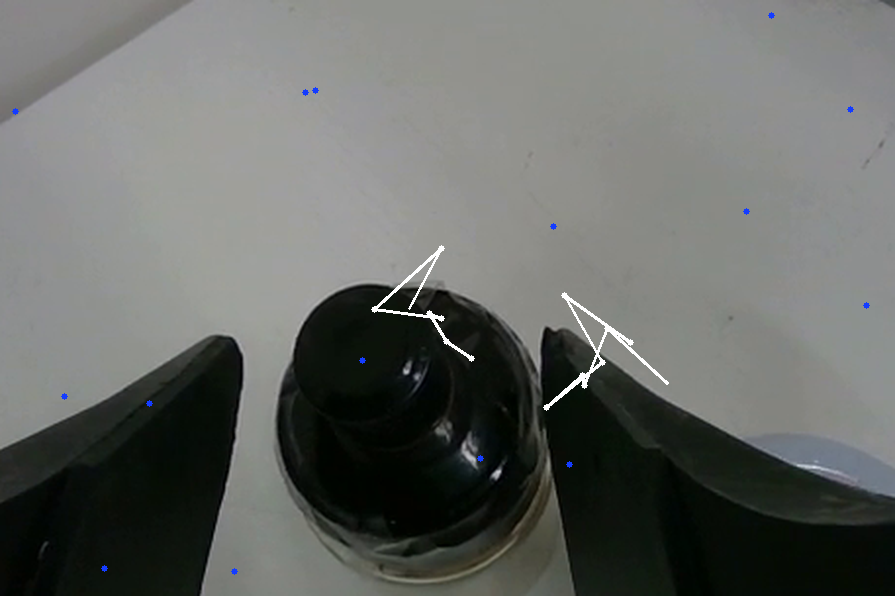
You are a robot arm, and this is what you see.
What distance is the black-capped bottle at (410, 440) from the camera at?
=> The black-capped bottle at (410, 440) lies at roughly 5.5 in from the camera.
